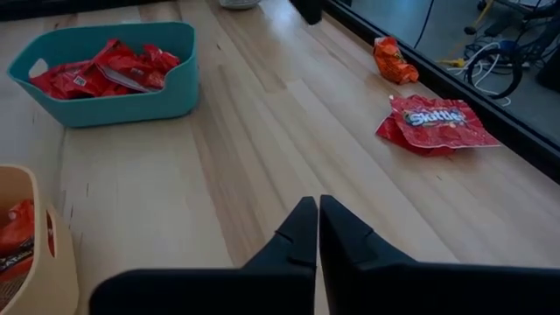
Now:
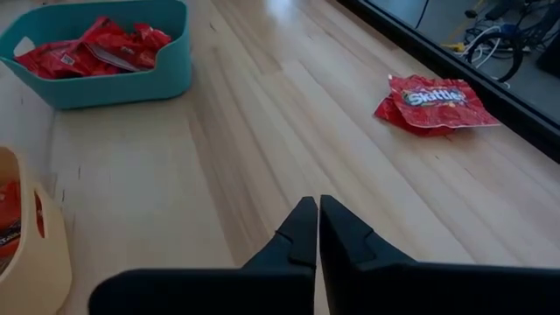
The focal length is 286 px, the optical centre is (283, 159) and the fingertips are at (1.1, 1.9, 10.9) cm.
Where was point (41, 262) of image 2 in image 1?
[51, 281]
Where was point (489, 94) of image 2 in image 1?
[488, 115]
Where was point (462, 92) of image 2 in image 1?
[462, 112]
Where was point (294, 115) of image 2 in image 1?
[297, 133]
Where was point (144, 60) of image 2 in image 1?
[153, 81]
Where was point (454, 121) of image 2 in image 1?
[455, 142]
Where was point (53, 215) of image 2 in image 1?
[62, 233]
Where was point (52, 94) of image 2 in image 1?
[64, 113]
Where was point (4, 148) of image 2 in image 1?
[20, 170]
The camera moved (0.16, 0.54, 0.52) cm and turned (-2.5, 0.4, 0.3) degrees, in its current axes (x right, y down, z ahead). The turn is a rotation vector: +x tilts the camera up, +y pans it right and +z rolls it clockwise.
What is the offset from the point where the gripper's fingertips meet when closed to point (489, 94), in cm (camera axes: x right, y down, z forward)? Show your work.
Match in image 1: (488, 115)
Lens distortion: small
Without the rotation = (488, 115) rotated by (2.5, -0.4, -0.3) degrees = (486, 101)
Disparity in y = 101 - 94 = 7 px, too small to triangulate
Depth by eye ≈ 27.4 cm
Right of the camera ≈ 20.1 cm
Down from the camera ≈ -6.2 cm
From the fingertips = (right, down, depth) - fingertips = (20.1, -6.2, 27.4) - (1.1, 1.9, 10.9) = (19.0, -8.1, 16.5) cm
Between the fingers? no
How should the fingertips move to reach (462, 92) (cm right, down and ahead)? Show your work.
Match in image 1: (462, 112)
Lens distortion: small
Without the rotation = (462, 112) rotated by (2.5, -0.4, -0.3) degrees = (460, 98)
Disparity in y = 98 - 92 = 6 px, too small to triangulate
Depth by eye ≈ 27.3 cm
Right of the camera ≈ 17.3 cm
Down from the camera ≈ -6.5 cm
From the fingertips = (right, down, depth) - fingertips = (17.3, -6.5, 27.3) - (1.1, 1.9, 10.9) = (16.2, -8.4, 16.4) cm
Between the fingers? no
